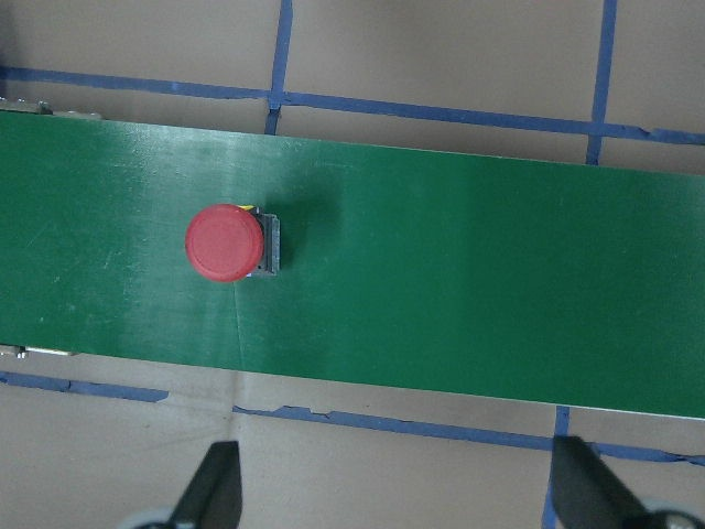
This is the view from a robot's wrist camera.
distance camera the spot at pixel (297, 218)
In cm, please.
32.5 cm
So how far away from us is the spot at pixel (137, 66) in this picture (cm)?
39.6 cm
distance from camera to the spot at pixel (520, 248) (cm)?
32.0 cm
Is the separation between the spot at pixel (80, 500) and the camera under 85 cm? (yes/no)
Yes
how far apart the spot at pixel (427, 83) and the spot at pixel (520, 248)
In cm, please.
15.2 cm
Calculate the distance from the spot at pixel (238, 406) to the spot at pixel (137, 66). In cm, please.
27.4 cm
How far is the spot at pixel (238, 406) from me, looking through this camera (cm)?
39.7 cm
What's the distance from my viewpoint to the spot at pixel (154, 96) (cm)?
39.5 cm
